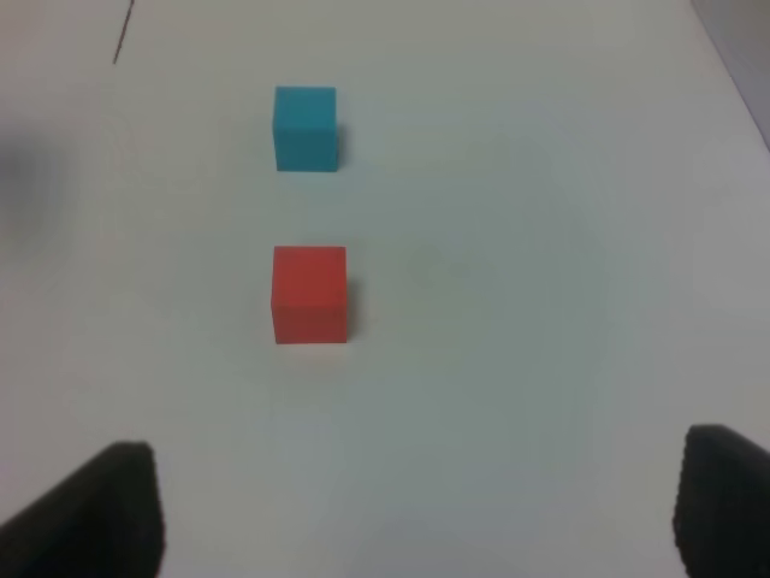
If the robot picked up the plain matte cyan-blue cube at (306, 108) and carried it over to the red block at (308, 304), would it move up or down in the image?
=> down
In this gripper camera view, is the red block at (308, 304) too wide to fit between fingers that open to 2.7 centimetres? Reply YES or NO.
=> YES
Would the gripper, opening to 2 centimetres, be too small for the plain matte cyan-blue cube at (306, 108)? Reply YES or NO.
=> YES
